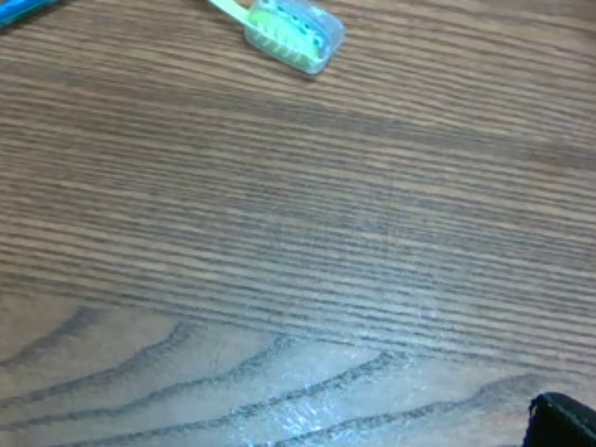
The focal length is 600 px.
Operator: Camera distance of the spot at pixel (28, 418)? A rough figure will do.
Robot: Roughly 16 centimetres.
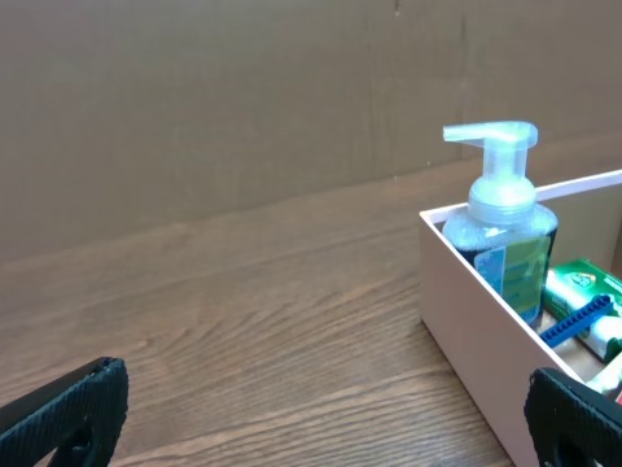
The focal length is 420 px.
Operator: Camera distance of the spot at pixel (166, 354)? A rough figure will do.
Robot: Roughly 37 centimetres.
